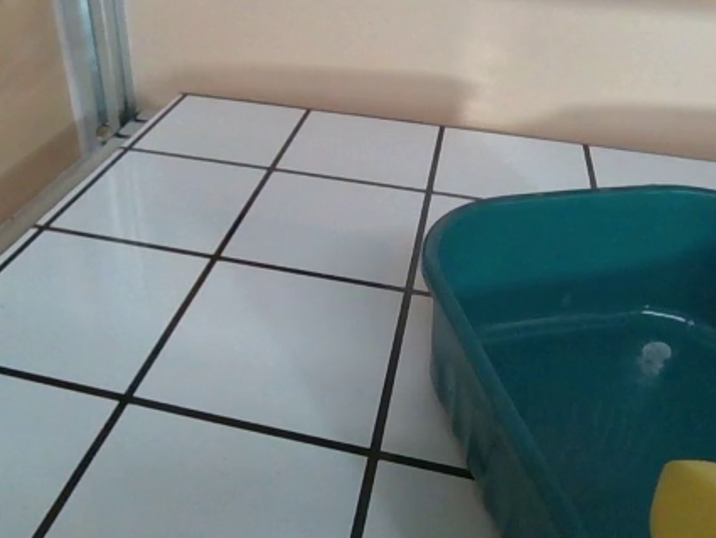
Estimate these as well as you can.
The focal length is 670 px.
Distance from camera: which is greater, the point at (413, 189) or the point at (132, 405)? the point at (413, 189)
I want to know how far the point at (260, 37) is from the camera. 48.0 cm
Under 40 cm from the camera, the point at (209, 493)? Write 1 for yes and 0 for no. 1
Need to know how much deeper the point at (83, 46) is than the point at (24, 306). 17.5 cm
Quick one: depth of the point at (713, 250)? 29.2 cm
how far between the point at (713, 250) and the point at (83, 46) 42.6 cm
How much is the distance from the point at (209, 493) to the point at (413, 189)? 23.5 cm
